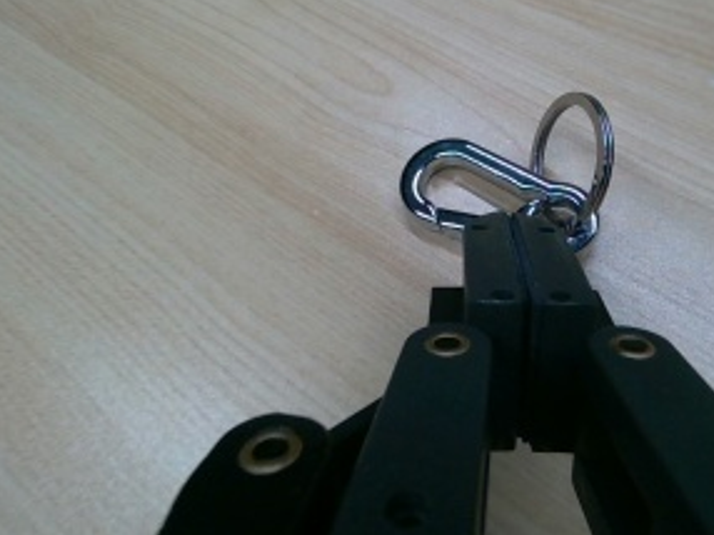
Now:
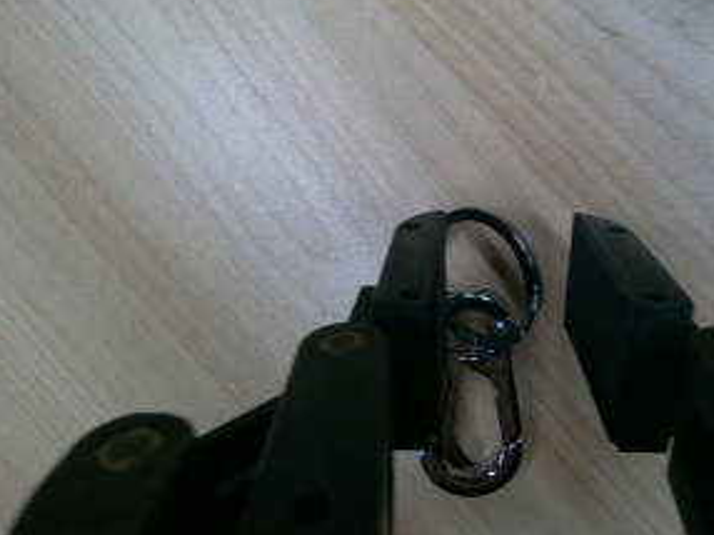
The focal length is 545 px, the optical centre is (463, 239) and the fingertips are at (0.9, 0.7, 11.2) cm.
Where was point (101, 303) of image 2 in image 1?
[188, 182]
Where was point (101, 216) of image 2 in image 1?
[194, 118]
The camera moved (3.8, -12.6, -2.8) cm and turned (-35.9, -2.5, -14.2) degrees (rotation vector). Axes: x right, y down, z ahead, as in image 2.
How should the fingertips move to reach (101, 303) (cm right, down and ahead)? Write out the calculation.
Match in image 1: (188, 182)
Lens distortion: small
With the camera's turn undone = (188, 182) rotated by (35.9, 2.5, 14.2) degrees = (201, -341)
Parallax in y = -341 - 303 = -644 px
Pixels from centre = -341 - 239 = -580 px
Depth = (focal length * move down - pixels from centre * move ahead) / parallax = (545 * (-12.6) - (-580) * (-2.8)) / (-644) = (-6867 - 1624) / (-644) = -8491 / (-644) = 13.2 cm
Right of the camera = (x - centre x) * depth / focal length = (101 - 463) * 13.2 / 545 = -8.8 cm
Down from the camera = (y - centre y) * depth / focal length = (303 - 239) * 13.2 / 545 = 1.6 cm
Offset = (right, down, depth) - fingertips = (-8.8, 1.6, 13.2) - (0.9, 0.7, 11.2) = (-9.7, 0.9, 2.0) cm
Would closing now pinch that exact spot? no
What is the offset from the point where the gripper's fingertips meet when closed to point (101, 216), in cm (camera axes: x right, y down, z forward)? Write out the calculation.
Match in image 1: (194, 118)
Lens distortion: small
With the camera's turn undone = (194, 118) rotated by (35.9, 2.5, 14.2) degrees = (204, -474)
Parallax in y = -474 - 216 = -690 px
Pixels from centre = -474 - 239 = -713 px
Depth = (focal length * move down - pixels from centre * move ahead) / parallax = (545 * (-12.6) - (-713) * (-2.8)) / (-690) = (-6867 - 1996.4) / (-690) = -8863.4 / (-690) = 12.8 cm
Right of the camera = (x - centre x) * depth / focal length = (101 - 463) * 12.8 / 545 = -8.5 cm
Down from the camera = (y - centre y) * depth / focal length = (216 - 239) * 12.8 / 545 = -0.5 cm
Offset = (right, down, depth) - fingertips = (-8.5, -0.5, 12.8) - (0.9, 0.7, 11.2) = (-9.4, -1.2, 1.6) cm
Would closing now pinch that exact spot? no
